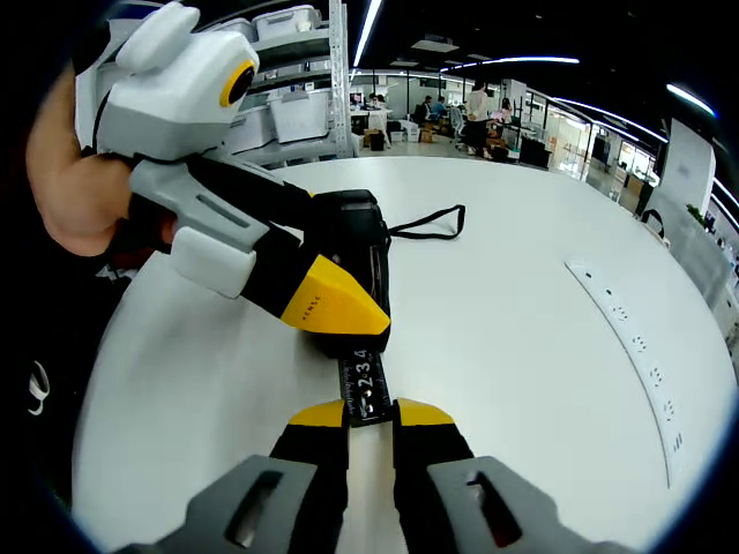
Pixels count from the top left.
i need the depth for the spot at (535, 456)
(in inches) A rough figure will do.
4

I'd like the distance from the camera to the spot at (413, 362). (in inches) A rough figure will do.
6

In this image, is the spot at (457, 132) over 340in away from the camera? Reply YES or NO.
NO

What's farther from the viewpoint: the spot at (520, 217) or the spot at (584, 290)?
spot at (520, 217)

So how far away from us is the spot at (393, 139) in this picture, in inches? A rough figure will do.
165

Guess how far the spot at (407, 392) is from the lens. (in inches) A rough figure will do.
5

